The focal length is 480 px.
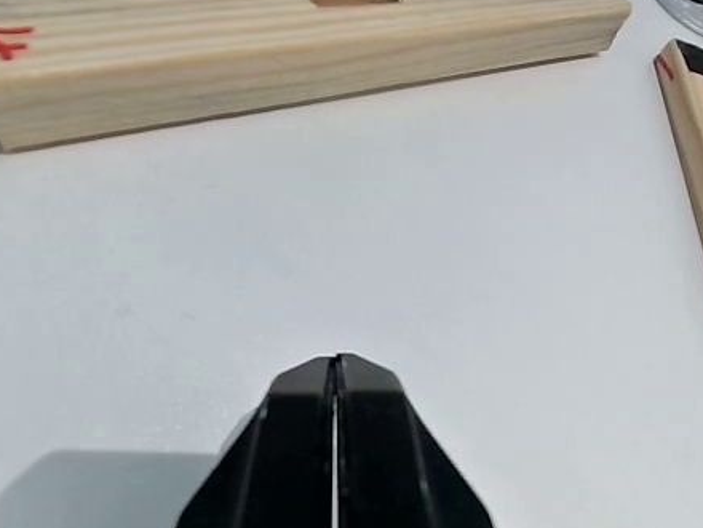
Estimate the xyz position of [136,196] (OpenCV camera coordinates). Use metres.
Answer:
(-0.054, -0.017, 0.124)

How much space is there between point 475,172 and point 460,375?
7.0cm

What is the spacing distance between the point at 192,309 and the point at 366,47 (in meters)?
0.092

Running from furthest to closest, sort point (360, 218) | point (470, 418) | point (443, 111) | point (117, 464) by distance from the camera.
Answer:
point (443, 111) > point (360, 218) > point (470, 418) > point (117, 464)

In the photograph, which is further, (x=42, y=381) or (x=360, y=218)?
(x=360, y=218)

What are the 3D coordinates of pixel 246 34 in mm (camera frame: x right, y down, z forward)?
(-27, -59, 136)

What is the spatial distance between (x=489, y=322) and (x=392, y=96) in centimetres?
8.3

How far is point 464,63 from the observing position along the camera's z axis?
0.176 meters

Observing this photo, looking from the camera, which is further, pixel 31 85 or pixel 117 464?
pixel 31 85

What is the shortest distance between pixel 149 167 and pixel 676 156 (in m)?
0.181

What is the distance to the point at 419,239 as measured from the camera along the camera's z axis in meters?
0.139

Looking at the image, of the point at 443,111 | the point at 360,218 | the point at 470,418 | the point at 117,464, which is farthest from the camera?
the point at 443,111

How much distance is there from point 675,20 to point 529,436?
22.7 centimetres

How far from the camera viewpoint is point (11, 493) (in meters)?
0.081

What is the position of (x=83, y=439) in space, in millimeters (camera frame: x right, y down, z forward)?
(-52, 34, 89)

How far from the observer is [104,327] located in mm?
103

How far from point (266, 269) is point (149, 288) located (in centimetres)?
2.8

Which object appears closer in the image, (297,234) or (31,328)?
(31,328)

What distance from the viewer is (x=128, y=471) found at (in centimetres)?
8.8

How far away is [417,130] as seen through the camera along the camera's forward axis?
163 millimetres

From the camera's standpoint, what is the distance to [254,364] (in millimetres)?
106

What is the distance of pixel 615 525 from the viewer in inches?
4.16

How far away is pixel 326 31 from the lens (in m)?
0.145
